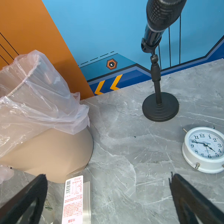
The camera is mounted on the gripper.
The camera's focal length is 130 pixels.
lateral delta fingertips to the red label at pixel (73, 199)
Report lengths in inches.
Left 3.2 in.
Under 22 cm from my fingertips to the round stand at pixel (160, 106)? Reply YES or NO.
NO.
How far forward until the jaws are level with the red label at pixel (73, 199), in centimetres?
11.5 cm.
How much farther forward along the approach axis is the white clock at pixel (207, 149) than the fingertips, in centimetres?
13.9 cm.
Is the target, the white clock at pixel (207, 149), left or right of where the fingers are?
Right.
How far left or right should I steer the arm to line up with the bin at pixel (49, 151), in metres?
Left 0.128 m.
